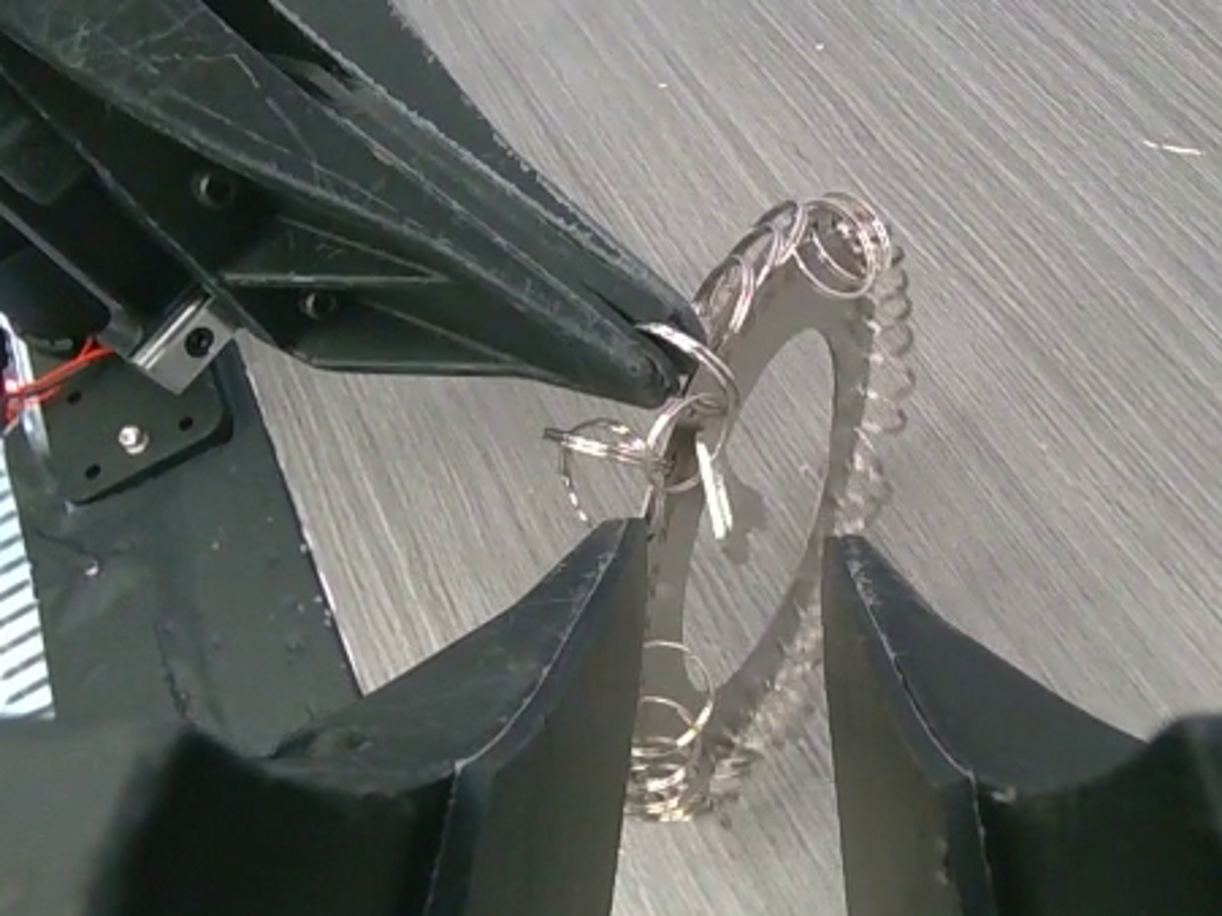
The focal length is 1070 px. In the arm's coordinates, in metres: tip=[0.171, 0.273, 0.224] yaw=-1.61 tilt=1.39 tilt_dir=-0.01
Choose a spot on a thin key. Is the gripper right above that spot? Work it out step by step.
Thin key: at (703, 451)
Where the gripper would land: (827, 816)
Gap right in the picture ≈ -0.007 m
Gap up in the picture ≈ 0.027 m
Picture right, in the arm's axes = (cos(yaw), sin(yaw)) = (cos(-1.61), sin(-1.61)) = (-0.039, -0.999)
Picture up, in the arm's axes = (-sin(yaw), cos(yaw)) = (0.999, -0.039)
Move = gap right × picture right + gap up × picture up = -0.007 × (-0.039, -0.999) + 0.027 × (0.999, -0.039) = (0.027, 0.006) m
Goal = tip + move = (0.171, 0.273) + (0.027, 0.006) = (0.198, 0.279) m
Length of the move = √(0.027² + 0.006²) = 0.028 m
Lined up (within 0.02 m)? 0.028 ≥ 0.02, so no
